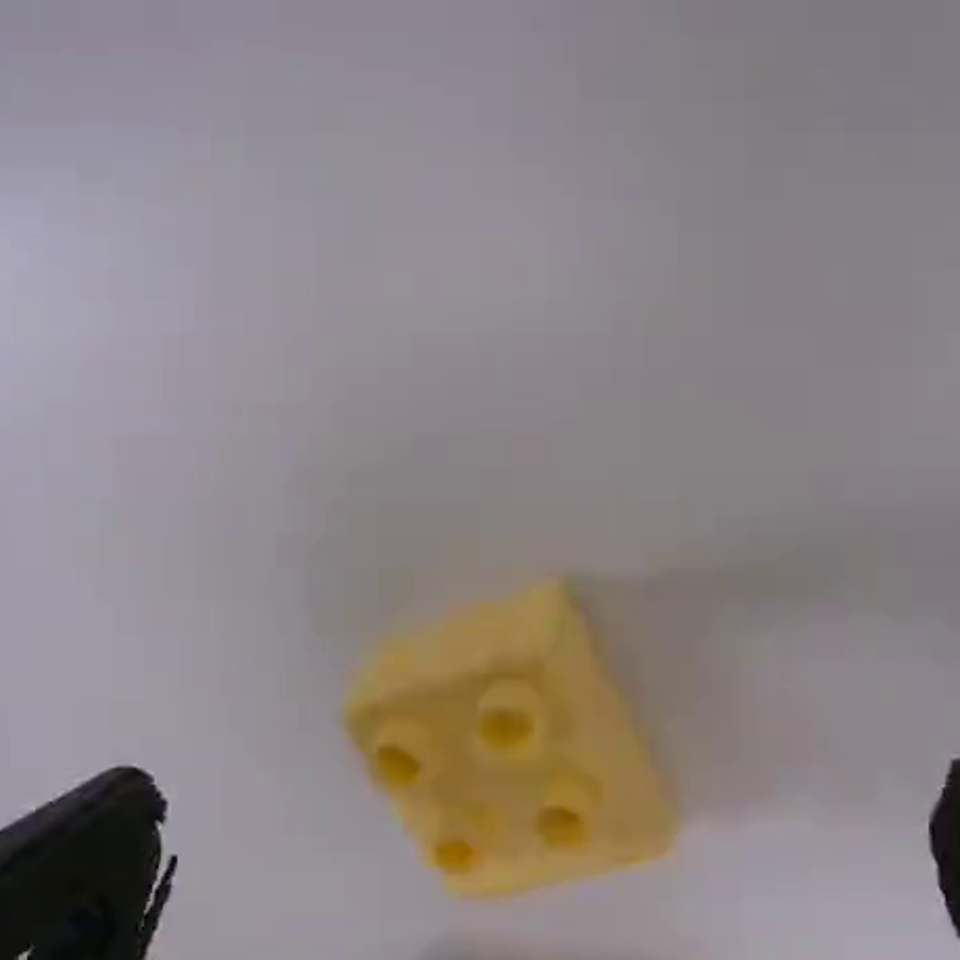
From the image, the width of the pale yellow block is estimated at 35 mm.
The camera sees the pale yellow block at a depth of 106 mm.
